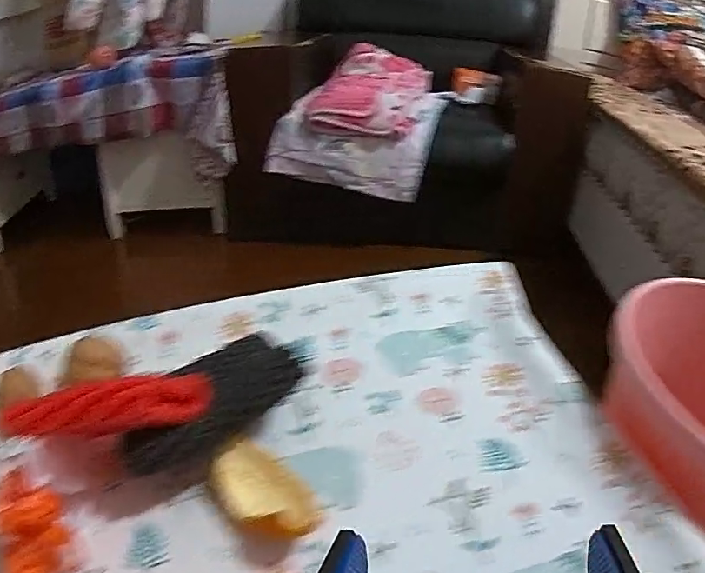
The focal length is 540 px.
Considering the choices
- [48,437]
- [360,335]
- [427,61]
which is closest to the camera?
[48,437]

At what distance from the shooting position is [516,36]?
1.605 meters

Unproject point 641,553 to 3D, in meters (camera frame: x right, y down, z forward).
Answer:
(0.125, 0.115, 0.189)

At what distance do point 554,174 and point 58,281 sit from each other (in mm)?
1395

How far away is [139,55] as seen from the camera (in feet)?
4.457

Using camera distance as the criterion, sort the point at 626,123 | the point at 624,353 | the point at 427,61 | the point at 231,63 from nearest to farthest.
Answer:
the point at 624,353 < the point at 626,123 < the point at 231,63 < the point at 427,61

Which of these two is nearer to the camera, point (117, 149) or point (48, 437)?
point (48, 437)

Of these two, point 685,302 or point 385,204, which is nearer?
point 685,302

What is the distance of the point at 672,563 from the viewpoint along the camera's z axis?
0.180 m

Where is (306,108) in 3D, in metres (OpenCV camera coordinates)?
(-0.130, -0.444, 1.287)

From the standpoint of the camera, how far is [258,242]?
1.499m

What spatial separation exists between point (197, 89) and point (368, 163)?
0.501m

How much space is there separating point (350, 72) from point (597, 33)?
88.5cm

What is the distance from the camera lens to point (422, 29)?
5.250 ft

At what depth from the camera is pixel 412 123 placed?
126.9cm

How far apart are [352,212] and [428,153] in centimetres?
25.2

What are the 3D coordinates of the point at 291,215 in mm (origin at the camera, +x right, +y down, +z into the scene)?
(-167, -193, 1435)

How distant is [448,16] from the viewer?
158.7 centimetres

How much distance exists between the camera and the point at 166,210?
5.626ft

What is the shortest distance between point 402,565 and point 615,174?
1.132 metres

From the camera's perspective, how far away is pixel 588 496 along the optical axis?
22.1 cm

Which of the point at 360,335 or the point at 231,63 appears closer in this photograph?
the point at 360,335

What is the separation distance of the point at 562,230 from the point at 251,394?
1.314 m
